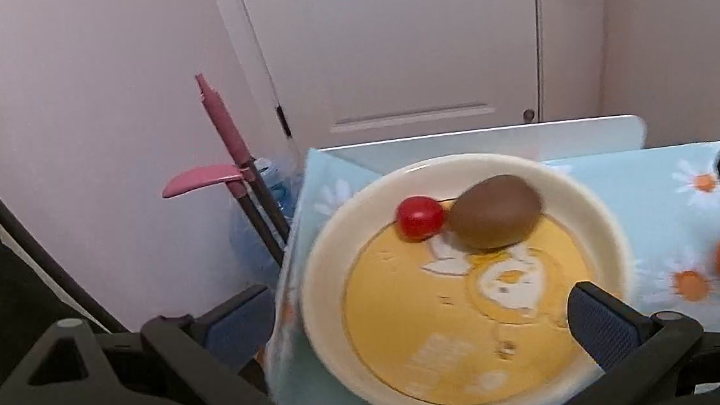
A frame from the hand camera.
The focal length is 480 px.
Q: Teleop here, how wide is the red cherry tomato near 419,217 so I can set the jaws?
A: Approx. 3.4 cm.
Q: The cream plate near 329,250 — depth?
A: Approx. 32.0 cm.
Q: Distance of the cream plate near 329,250 relative to the red cherry tomato near 419,217?
A: Approx. 6.5 cm.
Q: Next, the distance between the brown kiwi near 494,211 and the daisy-print cloth near 672,224.
A: Approx. 14.1 cm.
Q: What's the distance from my viewpoint to the brown kiwi near 494,211?
A: Approx. 31.4 cm.
